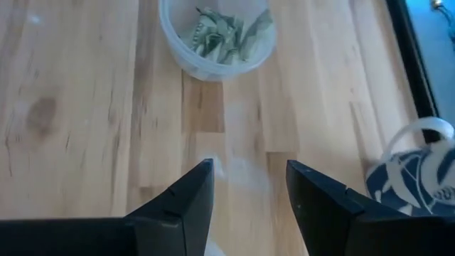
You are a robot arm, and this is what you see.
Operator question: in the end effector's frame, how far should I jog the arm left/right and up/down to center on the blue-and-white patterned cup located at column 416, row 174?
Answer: 169 millimetres to the right; 63 millimetres down
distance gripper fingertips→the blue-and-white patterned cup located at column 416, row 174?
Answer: ~204 millimetres
